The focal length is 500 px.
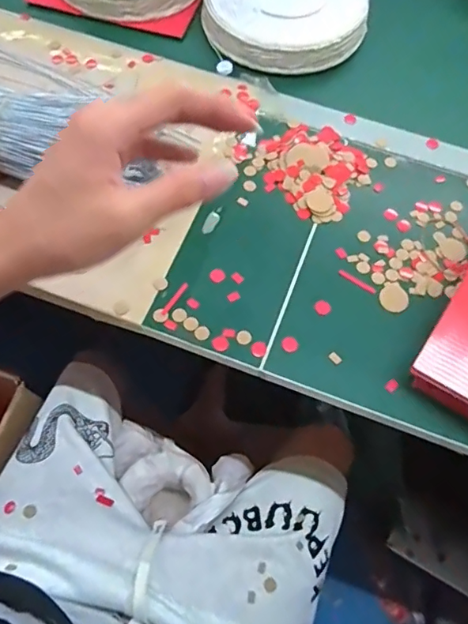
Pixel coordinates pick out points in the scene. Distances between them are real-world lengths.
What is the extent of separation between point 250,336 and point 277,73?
14.05 inches

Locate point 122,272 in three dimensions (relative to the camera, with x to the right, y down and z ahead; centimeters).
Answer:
(-11.0, -3.9, 49.2)

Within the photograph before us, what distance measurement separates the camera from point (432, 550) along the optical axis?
3.083ft

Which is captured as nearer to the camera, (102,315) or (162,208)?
(162,208)

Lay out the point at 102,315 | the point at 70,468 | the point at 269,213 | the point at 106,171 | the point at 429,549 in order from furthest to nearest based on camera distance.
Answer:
1. the point at 429,549
2. the point at 70,468
3. the point at 269,213
4. the point at 102,315
5. the point at 106,171

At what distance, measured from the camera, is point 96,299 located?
18.66 inches

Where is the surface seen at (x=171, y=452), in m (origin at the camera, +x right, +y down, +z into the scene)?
(-0.079, 0.179, 0.631)

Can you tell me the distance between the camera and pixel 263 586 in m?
0.542

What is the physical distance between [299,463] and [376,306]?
0.274m

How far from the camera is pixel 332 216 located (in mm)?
523

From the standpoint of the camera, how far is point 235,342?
46.0 cm

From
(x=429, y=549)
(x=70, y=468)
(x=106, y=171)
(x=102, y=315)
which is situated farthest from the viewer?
(x=429, y=549)

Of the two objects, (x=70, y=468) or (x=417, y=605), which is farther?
(x=417, y=605)

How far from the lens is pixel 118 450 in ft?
2.187

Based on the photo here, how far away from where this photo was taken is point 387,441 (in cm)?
98.8

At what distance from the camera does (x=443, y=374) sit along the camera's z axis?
0.410 m

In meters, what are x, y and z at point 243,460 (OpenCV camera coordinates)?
(0.014, 0.204, 0.684)

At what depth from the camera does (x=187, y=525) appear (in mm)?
579

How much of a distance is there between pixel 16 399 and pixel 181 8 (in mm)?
588

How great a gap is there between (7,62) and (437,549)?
41.39 inches

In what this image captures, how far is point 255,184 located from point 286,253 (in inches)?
3.61

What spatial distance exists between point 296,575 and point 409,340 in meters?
0.301

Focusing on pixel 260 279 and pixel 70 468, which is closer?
pixel 260 279
